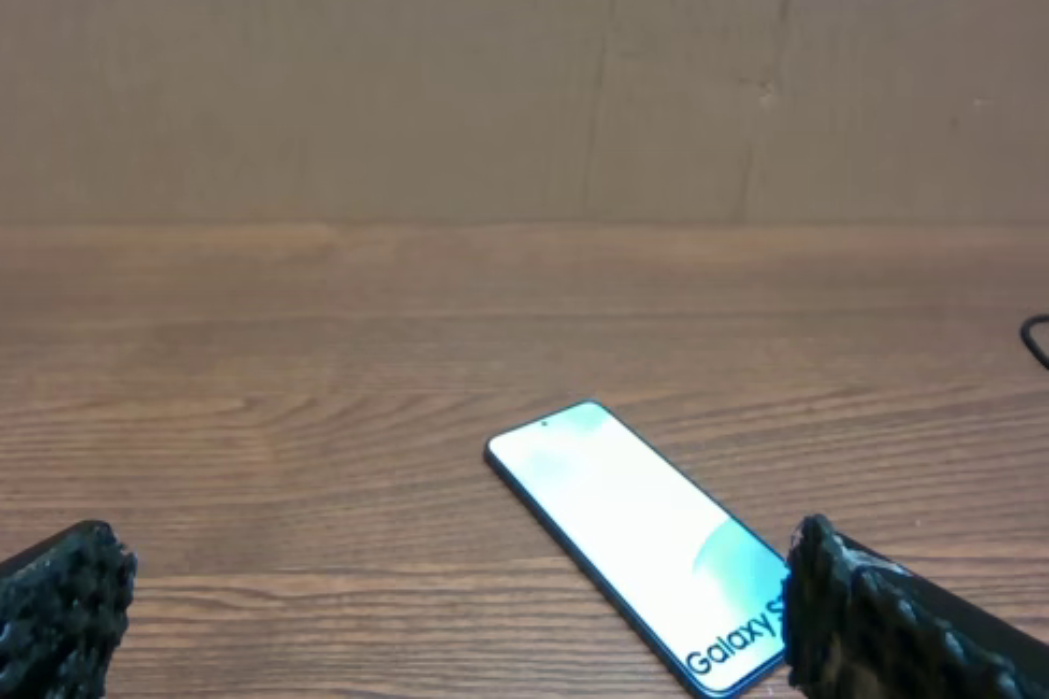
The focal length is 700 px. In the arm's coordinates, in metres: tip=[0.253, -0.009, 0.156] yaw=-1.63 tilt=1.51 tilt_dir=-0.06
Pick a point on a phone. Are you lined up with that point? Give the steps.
Phone: at (686, 571)
Spot straight below the gripper: below the image
Gap right in the image ≈ 0.101 m
Gap up in the image ≈ 0.135 m
Image right, in the arm's axes = (cos(yaw), sin(yaw)) = (cos(-1.63), sin(-1.63)) = (-0.059, -0.998)
Image up, in the arm's axes = (-sin(yaw), cos(yaw)) = (0.998, -0.059)
Move = gap right · image right + gap up · image up = 0.101 · (-0.059, -0.998) + 0.135 · (0.998, -0.059) = (0.129, -0.109) m
Target = tip + move = (0.253, -0.009) + (0.129, -0.109) = (0.382, -0.118) m
Length of the move = √(0.129² + (-0.109)²) = 0.169 m
Lined up (within 0.02 m)? 0.169 ≥ 0.02, so no
